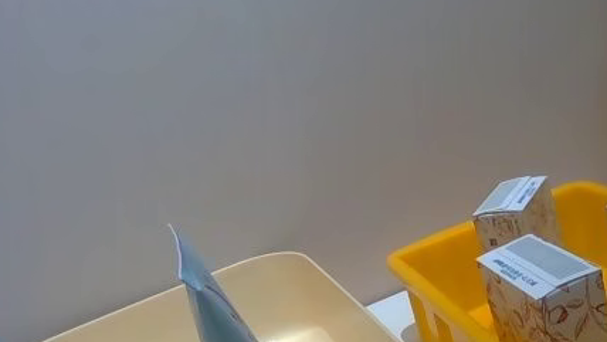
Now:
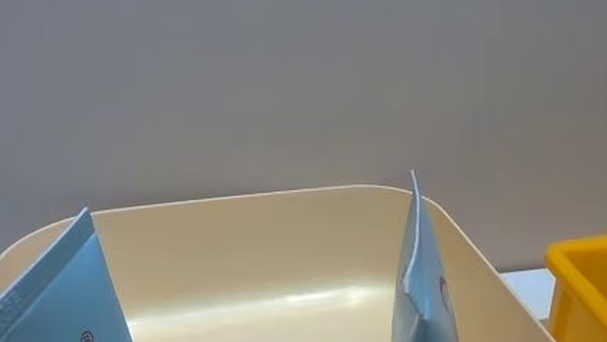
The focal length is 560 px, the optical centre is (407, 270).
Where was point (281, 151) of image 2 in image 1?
[175, 254]
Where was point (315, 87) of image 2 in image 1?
[183, 199]
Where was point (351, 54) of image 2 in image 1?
[201, 167]
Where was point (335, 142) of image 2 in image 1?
[214, 234]
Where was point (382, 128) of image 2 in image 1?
[246, 213]
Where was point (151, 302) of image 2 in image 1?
out of view
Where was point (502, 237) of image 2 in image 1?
[382, 267]
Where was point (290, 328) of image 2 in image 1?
out of view
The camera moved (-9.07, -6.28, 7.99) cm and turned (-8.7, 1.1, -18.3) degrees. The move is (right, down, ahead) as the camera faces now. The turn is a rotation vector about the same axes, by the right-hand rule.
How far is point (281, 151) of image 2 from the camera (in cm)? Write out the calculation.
Same point in image 1: (175, 254)
Lens distortion: small
With the camera's turn undone = (175, 254) rotated by (8.7, -1.1, 18.3) degrees = (187, 92)
Shift in x = 187 - 281 = -94 px
Pixels from centre = 187 - 407 = -220 px
Depth = (focal length * move right - pixels from centre * move ahead) / shift = (560 * (-9.07) - (-220) * 7.99) / (-94) = (-5079.2 - (-1757.8)) / (-94) = -3321.4 / (-94) = 35.3 cm
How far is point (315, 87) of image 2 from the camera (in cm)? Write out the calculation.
Same point in image 1: (183, 199)
Lens distortion: small
With the camera's turn undone = (183, 199) rotated by (8.7, -1.1, 18.3) degrees = (210, 38)
Shift in x = 210 - 315 = -105 px
Pixels from centre = 210 - 407 = -197 px
Depth = (focal length * move right - pixels from centre * move ahead) / shift = (560 * (-9.07) - (-197) * 7.99) / (-105) = (-5079.2 - (-1574.03)) / (-105) = -3505.17 / (-105) = 33.4 cm
